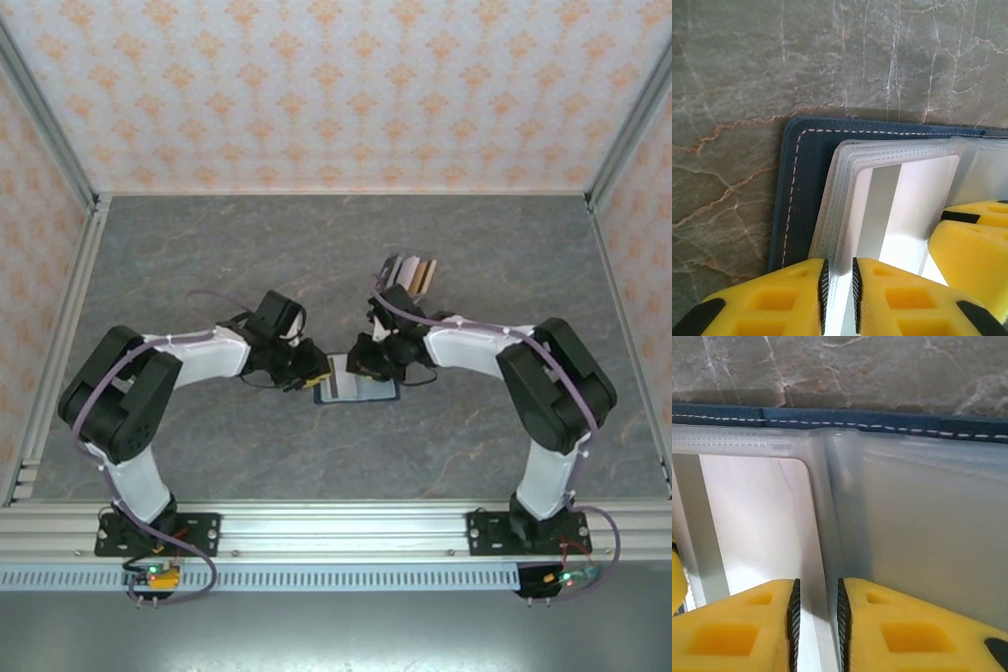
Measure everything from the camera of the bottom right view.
Prompt: vertical offset of the sleeve located at (754, 512) from the tool axis in the gripper's own frame, in centimeters?
Response: 1.1 cm up

Prompt: Give me the side offset to the sleeve located at (754, 512), measured from the fingertips. [centimeters]
Response: 1.7 cm left

Prompt: Along the gripper's forward direction, how far do the fingertips have left to the sleeve located at (754, 512), in centimeters?
Response: 1.8 cm

